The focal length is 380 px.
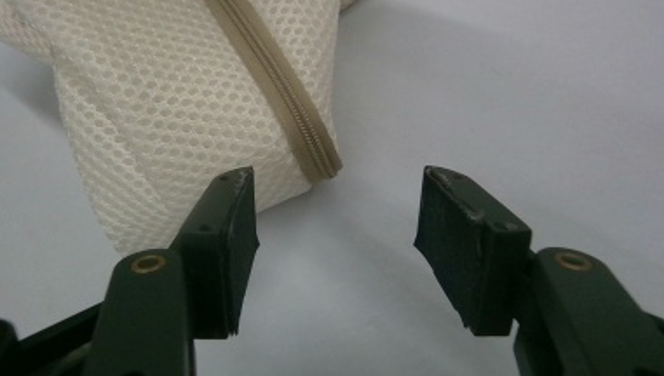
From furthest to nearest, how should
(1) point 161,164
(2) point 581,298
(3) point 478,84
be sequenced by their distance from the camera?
(3) point 478,84 → (1) point 161,164 → (2) point 581,298

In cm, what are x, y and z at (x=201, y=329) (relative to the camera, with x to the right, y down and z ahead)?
(-2.5, 2.7, 7.1)

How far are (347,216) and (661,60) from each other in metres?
0.146

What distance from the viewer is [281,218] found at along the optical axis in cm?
15.8

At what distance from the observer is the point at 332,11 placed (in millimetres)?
149

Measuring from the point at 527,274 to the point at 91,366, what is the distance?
72 millimetres

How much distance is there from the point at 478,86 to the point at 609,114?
5.1cm

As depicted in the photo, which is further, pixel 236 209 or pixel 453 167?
pixel 453 167

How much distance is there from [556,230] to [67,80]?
17.7 centimetres

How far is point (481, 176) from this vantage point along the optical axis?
0.498 feet

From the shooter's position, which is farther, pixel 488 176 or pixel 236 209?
pixel 488 176

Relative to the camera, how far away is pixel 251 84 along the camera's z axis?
0.410 feet

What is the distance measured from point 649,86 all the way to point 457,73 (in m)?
0.074

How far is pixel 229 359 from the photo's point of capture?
0.446 feet

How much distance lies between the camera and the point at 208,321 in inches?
2.80

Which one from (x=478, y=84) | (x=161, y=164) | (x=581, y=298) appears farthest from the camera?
(x=478, y=84)

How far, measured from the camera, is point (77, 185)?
18.2 cm

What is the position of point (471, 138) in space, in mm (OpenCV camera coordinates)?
(58, -21, 160)

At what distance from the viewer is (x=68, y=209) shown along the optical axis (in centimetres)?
17.6

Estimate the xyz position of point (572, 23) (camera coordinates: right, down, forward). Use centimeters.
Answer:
(11.1, -7.6, 17.7)

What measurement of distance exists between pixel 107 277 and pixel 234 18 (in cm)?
11.9

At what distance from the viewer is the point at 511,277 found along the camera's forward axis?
7.3 centimetres

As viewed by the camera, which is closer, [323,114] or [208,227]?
[208,227]
